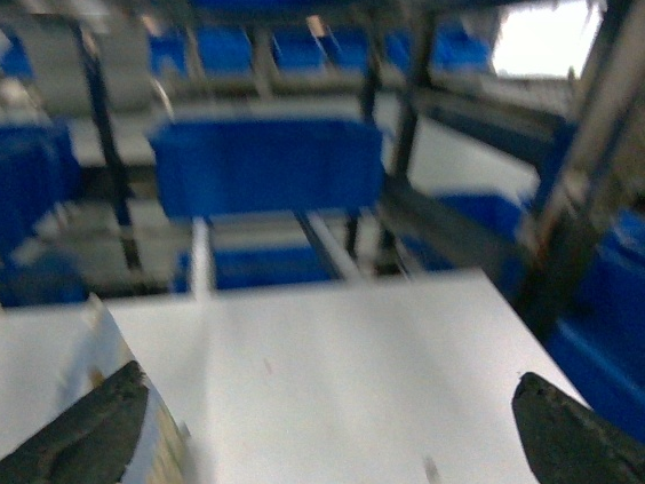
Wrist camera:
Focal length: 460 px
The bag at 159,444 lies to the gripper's left.
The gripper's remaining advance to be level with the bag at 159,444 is 12.7 cm.
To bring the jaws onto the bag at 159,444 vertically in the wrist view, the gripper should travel 17.8 cm down.
